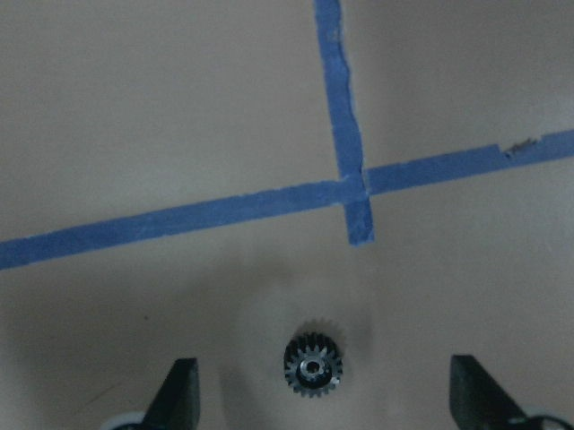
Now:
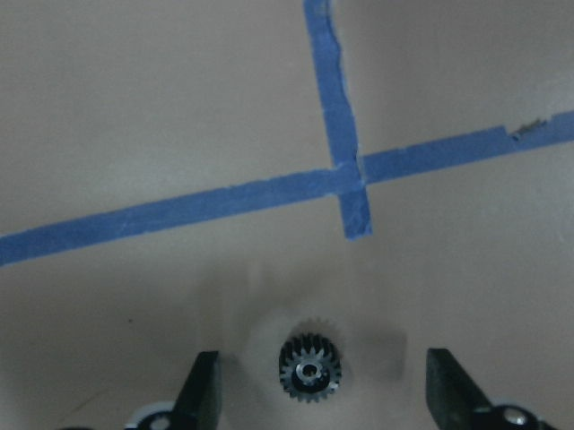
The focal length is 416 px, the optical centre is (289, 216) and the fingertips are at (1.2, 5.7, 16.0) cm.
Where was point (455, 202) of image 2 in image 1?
[451, 213]
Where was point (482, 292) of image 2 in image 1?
[476, 297]
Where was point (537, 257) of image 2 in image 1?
[527, 265]
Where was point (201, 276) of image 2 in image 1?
[214, 277]
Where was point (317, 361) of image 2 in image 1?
[320, 358]
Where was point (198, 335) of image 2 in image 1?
[209, 332]
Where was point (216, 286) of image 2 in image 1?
[227, 286]
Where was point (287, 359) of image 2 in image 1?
[292, 356]
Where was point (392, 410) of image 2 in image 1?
[391, 406]
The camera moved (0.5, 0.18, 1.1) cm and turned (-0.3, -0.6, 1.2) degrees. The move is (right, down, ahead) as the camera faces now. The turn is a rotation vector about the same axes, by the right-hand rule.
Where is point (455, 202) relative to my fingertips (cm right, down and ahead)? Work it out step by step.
Same point in image 1: (451, 213)
Lens distortion: small
Corrected for the turn = (451, 213) rotated by (0.3, 0.6, -1.2) degrees = (456, 207)
Disparity in y = 207 - 202 = 5 px, too small to triangulate
Depth ≈ 14.5 cm
Right of the camera = (x - centre x) · depth / focal length = (455 - 289) · 14.5 / 416 = 5.8 cm
Down from the camera = (y - centre y) · depth / focal length = (202 - 216) · 14.5 / 416 = -0.5 cm
From the fingertips = (right, down, depth) - fingertips = (5.8, -0.5, 14.5) - (1.2, 5.7, 16.0) = (4.6, -6.2, -1.5) cm
Between the fingers? no
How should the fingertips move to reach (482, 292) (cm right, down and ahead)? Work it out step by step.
Same point in image 1: (476, 297)
Lens distortion: small
Corrected for the turn = (476, 297) rotated by (0.3, 0.6, -1.2) degrees = (483, 291)
Disparity in x = 483 - 482 = 1 px, too small to triangulate
Depth ≈ 15.2 cm
Right of the camera = (x - centre x) · depth / focal length = (482 - 289) · 15.2 / 416 = 7.1 cm
Down from the camera = (y - centre y) · depth / focal length = (292 - 216) · 15.2 / 416 = 2.8 cm
From the fingertips = (right, down, depth) - fingertips = (7.1, 2.8, 15.2) - (1.2, 5.7, 16.0) = (5.9, -2.9, -0.8) cm
Between the fingers? no
